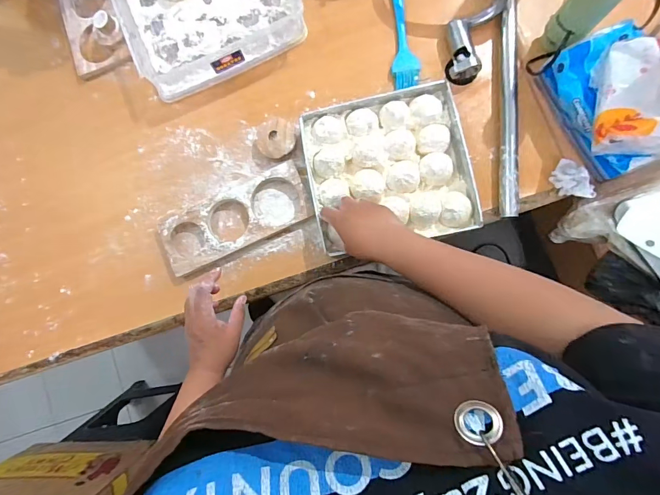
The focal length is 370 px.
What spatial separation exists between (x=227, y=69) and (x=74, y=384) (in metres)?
1.318

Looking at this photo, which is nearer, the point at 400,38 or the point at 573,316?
the point at 573,316

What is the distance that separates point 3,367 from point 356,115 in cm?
72.6

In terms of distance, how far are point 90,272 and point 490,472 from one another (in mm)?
636

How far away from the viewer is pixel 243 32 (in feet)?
2.035

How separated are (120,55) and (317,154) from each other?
0.400 meters

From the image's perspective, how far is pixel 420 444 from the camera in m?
0.184

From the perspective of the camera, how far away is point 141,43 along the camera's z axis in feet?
2.063

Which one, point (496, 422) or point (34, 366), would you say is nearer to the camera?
point (496, 422)

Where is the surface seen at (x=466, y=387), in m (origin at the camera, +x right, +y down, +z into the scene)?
(0.066, 0.069, 0.194)

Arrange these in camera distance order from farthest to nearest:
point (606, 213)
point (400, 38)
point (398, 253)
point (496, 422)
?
point (400, 38) → point (606, 213) → point (398, 253) → point (496, 422)

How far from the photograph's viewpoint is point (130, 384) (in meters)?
1.311

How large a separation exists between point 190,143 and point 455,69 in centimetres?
43.4

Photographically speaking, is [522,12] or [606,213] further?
[522,12]

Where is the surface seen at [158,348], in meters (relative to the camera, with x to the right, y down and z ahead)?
(-0.657, 0.384, 1.355)

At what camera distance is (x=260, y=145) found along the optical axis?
0.595 meters

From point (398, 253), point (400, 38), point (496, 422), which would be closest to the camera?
point (496, 422)

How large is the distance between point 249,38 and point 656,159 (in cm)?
60.3

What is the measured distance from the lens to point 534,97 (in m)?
0.604

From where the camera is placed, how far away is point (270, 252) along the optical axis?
1.952ft

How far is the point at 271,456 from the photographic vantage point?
0.199 m

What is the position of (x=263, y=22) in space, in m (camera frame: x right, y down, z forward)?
(-0.114, -0.379, 0.620)

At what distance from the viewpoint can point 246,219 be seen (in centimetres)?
59.3
